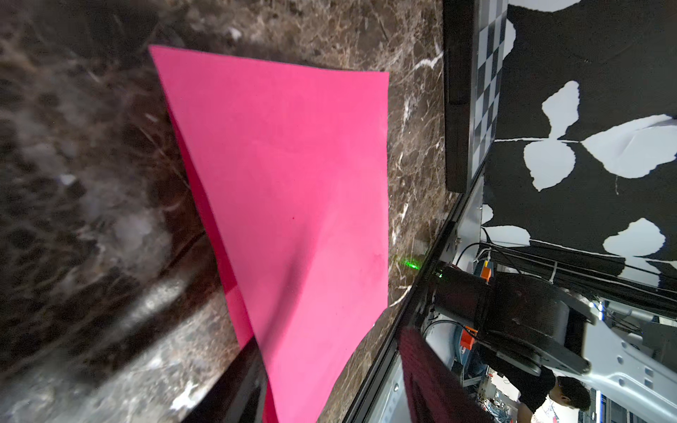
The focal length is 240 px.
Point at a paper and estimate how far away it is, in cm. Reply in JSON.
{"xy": [283, 129], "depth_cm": 11.5}
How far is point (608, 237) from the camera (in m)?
0.465
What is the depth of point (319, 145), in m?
0.133
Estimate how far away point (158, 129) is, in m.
0.082
